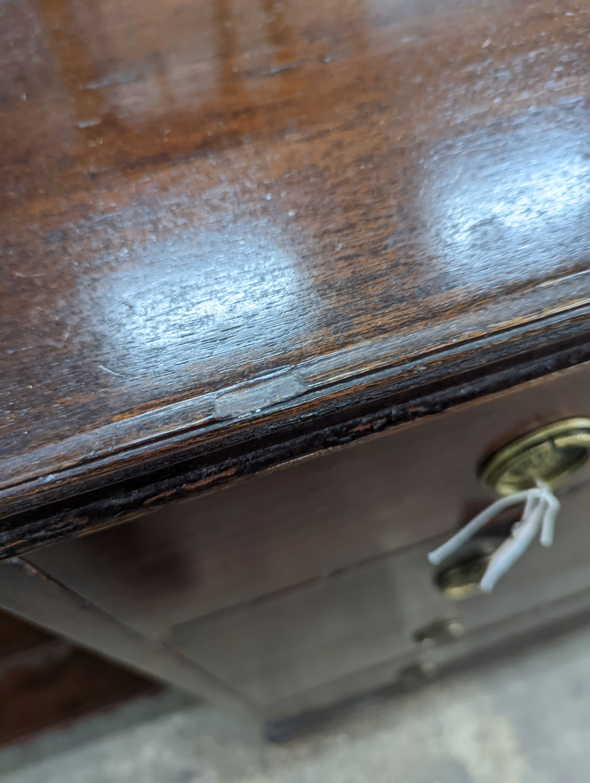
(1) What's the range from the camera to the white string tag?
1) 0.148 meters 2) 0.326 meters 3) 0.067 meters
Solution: 2
